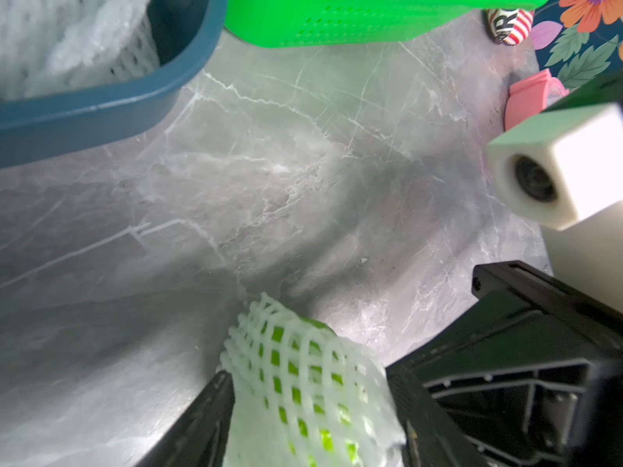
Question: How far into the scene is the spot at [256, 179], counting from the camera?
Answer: 16.2 cm.

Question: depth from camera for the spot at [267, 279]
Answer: 16.3 cm.

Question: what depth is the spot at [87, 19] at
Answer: 8.9 cm.

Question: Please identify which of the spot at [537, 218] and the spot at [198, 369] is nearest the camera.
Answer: The spot at [537, 218].

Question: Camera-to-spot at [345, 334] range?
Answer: 19.0 cm.

